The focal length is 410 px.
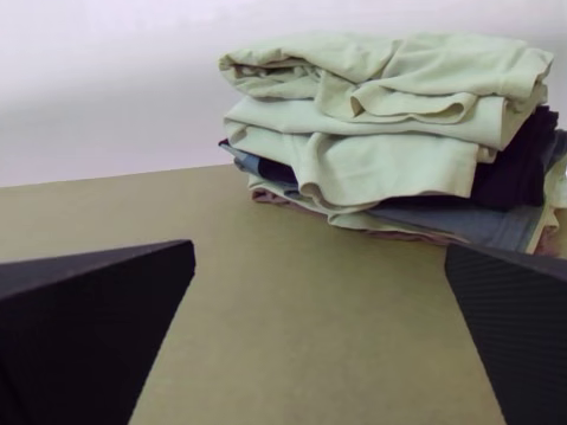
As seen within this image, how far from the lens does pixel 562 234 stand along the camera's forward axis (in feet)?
0.953

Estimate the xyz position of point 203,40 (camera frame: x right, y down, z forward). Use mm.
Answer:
(-124, -249, 556)

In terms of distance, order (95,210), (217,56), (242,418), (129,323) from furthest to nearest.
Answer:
(217,56)
(95,210)
(242,418)
(129,323)

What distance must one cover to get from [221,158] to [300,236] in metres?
0.287

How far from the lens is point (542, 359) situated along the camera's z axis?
62 millimetres

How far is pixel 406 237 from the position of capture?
34.6cm

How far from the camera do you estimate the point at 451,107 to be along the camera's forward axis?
0.785ft

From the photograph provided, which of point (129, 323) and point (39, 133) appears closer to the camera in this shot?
point (129, 323)

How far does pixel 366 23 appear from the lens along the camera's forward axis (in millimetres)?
538

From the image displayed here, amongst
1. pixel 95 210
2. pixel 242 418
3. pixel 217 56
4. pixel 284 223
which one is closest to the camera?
pixel 242 418

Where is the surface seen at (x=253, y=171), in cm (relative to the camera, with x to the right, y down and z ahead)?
(-3.2, -4.4, 43.3)

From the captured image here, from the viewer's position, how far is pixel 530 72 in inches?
8.63

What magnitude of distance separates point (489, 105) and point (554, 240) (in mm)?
148

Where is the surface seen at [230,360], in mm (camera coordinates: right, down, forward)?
(-36, 98, 254)

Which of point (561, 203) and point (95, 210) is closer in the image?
point (561, 203)

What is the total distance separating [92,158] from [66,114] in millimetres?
89

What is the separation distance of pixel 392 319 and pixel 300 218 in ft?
0.548

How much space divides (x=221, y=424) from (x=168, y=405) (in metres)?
0.038

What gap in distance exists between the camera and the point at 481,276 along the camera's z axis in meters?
0.088

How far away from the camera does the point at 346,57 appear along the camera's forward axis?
32.2 cm

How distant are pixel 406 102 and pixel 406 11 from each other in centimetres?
34.7

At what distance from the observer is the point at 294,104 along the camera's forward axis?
366 millimetres

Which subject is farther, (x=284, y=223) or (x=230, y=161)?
(x=230, y=161)
